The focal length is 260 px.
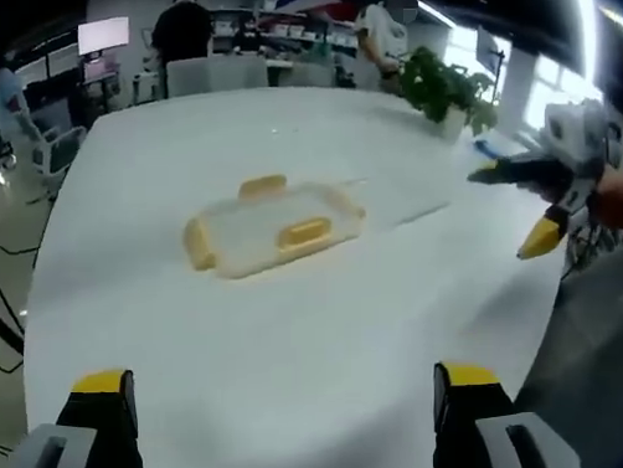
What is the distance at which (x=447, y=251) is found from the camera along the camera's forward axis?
306 mm

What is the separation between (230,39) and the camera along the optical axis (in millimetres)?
3664

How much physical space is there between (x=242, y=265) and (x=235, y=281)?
0.059ft

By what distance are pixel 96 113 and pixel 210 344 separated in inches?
165.78

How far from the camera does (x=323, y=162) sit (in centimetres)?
44.5

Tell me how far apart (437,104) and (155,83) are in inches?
111.63

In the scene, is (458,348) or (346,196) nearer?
(458,348)

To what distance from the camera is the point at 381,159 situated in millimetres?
496

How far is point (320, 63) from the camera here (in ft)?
7.391

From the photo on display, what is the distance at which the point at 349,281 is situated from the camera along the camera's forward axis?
9.77 inches

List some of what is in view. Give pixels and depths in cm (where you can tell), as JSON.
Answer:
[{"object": "clear plastic food container", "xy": [273, 226]}, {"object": "white table", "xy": [289, 324], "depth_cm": 20.4}, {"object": "potted plant", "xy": [448, 91], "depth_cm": 66.1}]

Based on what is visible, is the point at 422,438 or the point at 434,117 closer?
the point at 422,438

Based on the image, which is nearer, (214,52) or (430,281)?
(430,281)

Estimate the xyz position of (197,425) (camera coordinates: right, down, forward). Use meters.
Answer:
(-0.073, 0.128, 0.129)

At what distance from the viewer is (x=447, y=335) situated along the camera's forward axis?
0.694ft

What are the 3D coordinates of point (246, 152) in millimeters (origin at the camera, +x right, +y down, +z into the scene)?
(-114, -147, 444)

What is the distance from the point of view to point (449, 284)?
0.860 ft

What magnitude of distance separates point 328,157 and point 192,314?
14.28 inches
